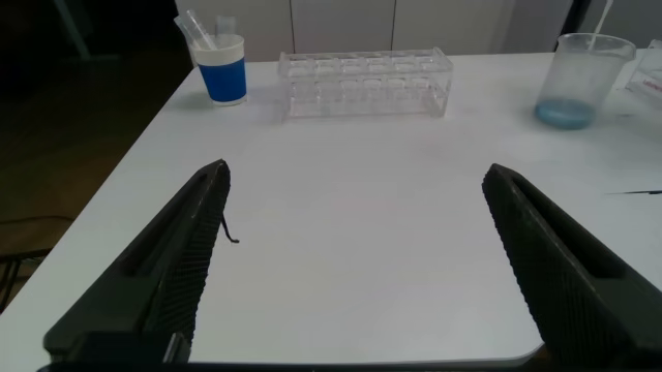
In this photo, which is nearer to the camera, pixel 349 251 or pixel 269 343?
pixel 269 343

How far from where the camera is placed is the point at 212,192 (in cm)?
10.3

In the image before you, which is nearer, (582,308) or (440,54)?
(582,308)

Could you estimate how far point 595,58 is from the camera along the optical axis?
39.0 cm

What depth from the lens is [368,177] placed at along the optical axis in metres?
0.384

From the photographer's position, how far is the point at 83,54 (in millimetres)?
3052

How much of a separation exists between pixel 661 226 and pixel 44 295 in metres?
0.562

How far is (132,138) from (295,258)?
1.997 meters

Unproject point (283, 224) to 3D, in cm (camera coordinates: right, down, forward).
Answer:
(-4.1, 4.0, 33.3)

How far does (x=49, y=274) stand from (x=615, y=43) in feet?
2.198

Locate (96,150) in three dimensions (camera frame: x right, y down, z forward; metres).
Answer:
(-1.284, -0.194, 1.866)

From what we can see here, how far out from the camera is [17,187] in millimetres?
1633

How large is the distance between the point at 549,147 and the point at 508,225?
39.5cm

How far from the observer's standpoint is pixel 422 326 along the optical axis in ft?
0.819

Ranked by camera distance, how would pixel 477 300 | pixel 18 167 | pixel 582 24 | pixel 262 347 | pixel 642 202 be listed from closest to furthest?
pixel 262 347, pixel 477 300, pixel 642 202, pixel 582 24, pixel 18 167

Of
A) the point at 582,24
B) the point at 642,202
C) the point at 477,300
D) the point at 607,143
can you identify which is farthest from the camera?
the point at 582,24

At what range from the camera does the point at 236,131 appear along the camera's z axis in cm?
46.9

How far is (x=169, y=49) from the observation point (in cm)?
307.2

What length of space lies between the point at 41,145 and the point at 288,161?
2.208m

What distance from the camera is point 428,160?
1.325ft

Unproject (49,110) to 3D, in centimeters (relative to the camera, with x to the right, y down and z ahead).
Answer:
(-188.1, -51.0, 225.7)

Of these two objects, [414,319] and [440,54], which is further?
[440,54]

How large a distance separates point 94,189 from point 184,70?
1.430 meters
